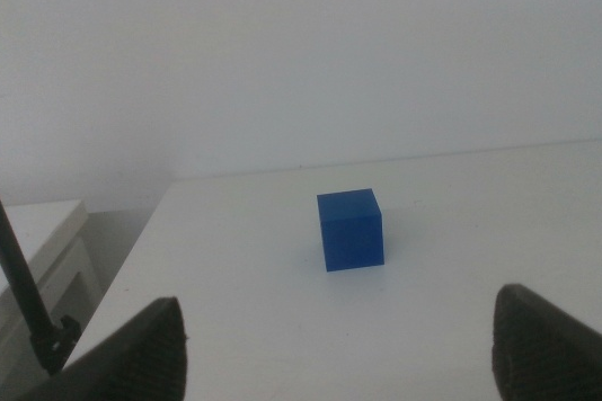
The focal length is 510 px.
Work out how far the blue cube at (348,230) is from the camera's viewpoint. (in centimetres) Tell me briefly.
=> From the lens, the blue cube at (348,230) is about 42 cm away.
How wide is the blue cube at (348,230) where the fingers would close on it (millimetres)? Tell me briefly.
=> In reality, the blue cube at (348,230) is 49 mm wide.
